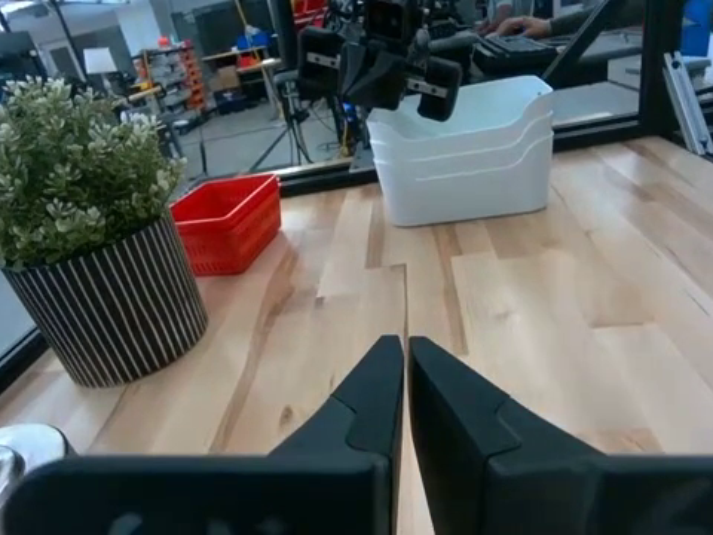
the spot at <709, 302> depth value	13 inches
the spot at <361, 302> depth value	16 inches
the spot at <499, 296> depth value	15 inches
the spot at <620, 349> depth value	12 inches
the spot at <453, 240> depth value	19 inches
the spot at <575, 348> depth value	12 inches
